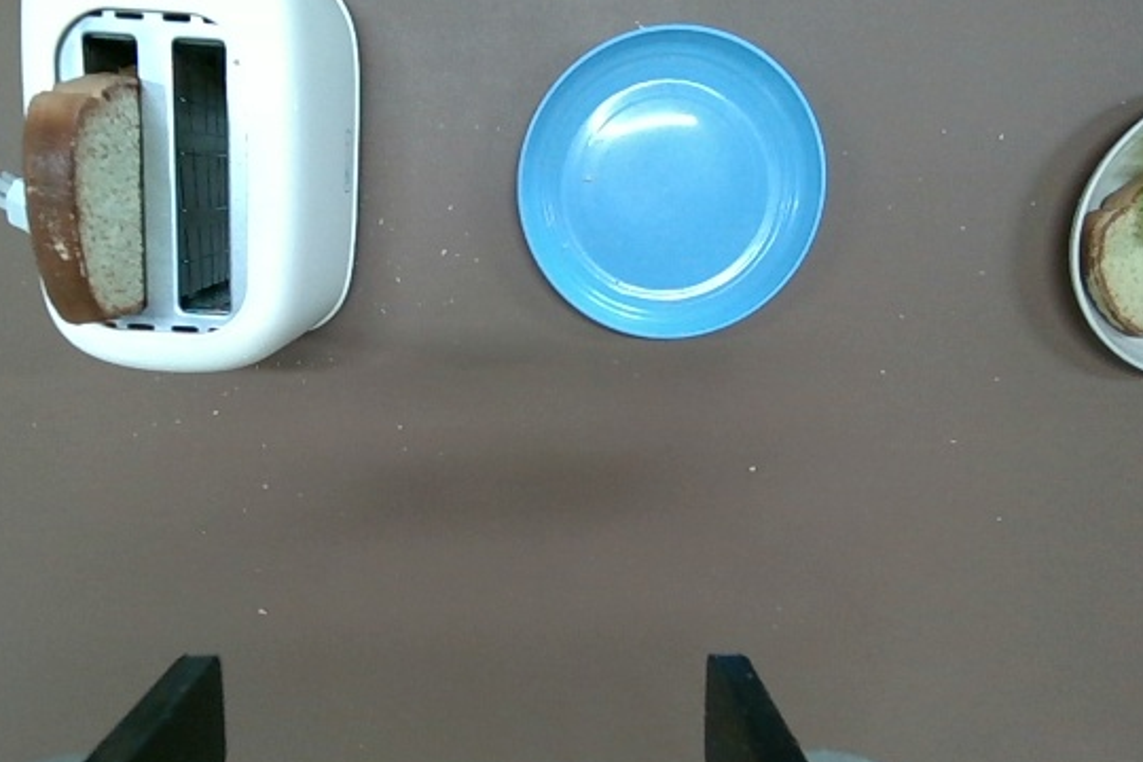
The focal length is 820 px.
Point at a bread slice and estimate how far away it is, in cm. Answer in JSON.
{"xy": [81, 132], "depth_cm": 32.5}
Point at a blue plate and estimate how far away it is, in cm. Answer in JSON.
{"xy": [674, 168], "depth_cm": 53.9}
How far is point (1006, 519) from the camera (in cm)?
60.5
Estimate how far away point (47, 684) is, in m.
0.626
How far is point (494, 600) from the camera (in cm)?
61.4
